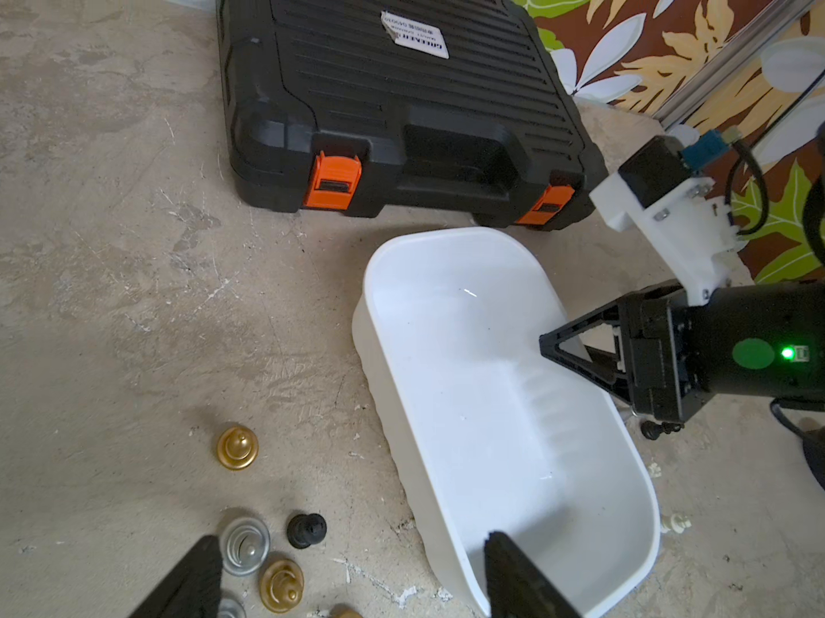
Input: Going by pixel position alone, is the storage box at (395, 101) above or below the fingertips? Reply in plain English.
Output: The storage box at (395, 101) appears above the fingertips in the image.
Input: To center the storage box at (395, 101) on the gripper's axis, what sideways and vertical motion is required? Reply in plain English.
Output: Move 2.9 cm right and 10.7 cm up.
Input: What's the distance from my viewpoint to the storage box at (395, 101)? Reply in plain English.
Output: Depth: 31.1 cm.
